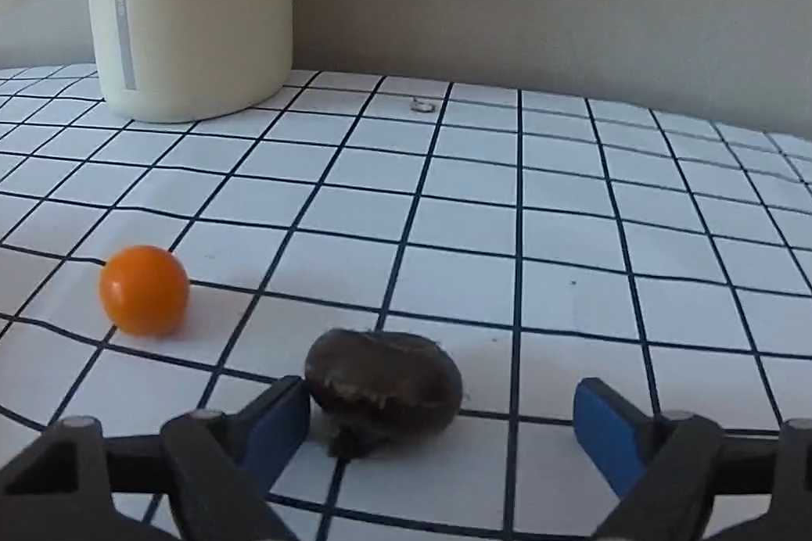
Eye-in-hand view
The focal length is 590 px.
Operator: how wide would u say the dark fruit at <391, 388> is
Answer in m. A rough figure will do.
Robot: 0.04 meters.
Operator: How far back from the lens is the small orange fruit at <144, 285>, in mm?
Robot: 169 millimeters.
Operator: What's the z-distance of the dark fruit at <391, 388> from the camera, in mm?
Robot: 142 millimeters.
